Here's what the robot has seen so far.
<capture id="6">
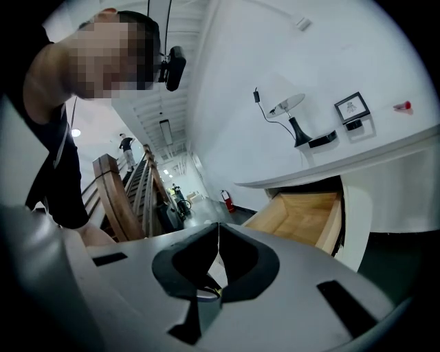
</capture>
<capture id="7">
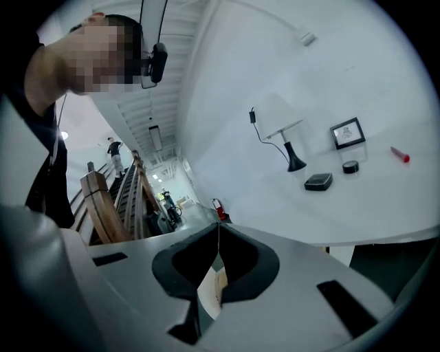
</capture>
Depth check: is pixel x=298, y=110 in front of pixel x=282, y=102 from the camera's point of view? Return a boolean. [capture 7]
false

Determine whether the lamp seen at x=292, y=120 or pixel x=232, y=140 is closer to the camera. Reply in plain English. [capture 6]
The lamp seen at x=292, y=120 is the nearer one.

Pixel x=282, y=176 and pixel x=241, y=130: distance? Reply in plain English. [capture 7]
I'd say 60.1cm.

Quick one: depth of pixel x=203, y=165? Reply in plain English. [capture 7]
204.2cm.

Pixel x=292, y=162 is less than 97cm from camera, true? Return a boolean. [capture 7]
true

